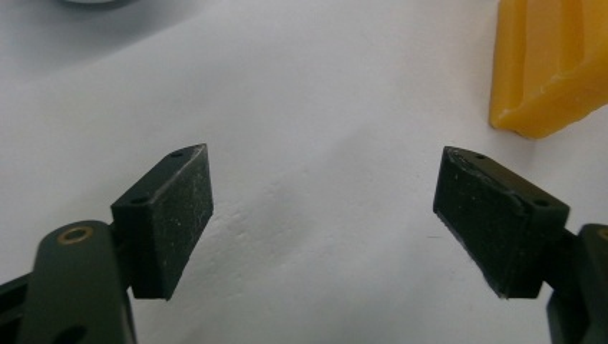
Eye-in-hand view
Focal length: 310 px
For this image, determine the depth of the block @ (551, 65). About 5.4 inches
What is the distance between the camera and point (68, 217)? About 5.3 inches
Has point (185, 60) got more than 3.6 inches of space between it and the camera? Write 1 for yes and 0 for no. 1
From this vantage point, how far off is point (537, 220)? About 2.7 inches
